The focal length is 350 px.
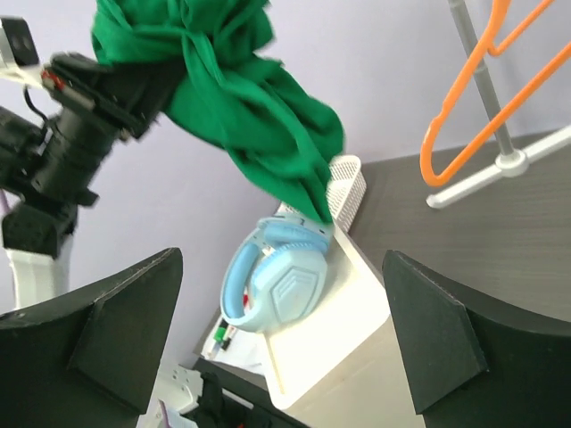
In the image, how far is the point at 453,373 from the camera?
8.6 centimetres

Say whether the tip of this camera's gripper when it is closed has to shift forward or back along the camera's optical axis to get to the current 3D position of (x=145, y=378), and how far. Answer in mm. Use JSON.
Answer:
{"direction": "back", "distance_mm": 36}

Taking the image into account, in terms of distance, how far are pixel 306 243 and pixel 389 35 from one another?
54.5 centimetres

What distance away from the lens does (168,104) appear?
1.181 ft

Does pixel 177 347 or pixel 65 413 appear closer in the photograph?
pixel 65 413

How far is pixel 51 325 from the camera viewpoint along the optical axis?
0.224 ft

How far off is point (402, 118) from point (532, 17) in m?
0.341

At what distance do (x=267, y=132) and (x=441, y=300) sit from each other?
0.940 feet

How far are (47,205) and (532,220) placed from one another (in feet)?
2.507

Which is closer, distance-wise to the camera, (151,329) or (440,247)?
(151,329)

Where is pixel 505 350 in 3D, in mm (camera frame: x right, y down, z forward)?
(41, 26, 66)

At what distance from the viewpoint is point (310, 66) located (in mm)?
904

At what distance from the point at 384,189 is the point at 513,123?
0.331 metres

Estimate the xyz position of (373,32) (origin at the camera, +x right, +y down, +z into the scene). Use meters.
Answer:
(0.190, -0.398, 0.762)

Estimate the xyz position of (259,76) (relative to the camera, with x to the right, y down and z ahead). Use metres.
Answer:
(-0.027, -0.133, 0.337)

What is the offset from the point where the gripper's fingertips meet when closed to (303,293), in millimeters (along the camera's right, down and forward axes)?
(25, 87, 310)

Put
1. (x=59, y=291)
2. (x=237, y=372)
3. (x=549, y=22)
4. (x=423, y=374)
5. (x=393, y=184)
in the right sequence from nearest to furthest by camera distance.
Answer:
(x=423, y=374) < (x=59, y=291) < (x=549, y=22) < (x=237, y=372) < (x=393, y=184)

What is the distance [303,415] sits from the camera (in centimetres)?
42.1

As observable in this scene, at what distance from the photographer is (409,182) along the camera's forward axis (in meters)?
0.911

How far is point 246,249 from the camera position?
2.001 feet

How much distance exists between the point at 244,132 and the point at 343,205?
0.582 meters

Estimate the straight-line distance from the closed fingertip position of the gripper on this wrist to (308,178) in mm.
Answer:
233

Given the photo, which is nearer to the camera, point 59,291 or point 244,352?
point 59,291

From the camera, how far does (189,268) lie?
1.028 meters

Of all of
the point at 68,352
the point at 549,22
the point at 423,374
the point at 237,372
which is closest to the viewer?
the point at 68,352

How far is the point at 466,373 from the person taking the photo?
80 mm

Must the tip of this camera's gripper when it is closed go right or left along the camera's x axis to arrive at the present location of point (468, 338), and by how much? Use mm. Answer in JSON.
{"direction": "right", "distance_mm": 44}
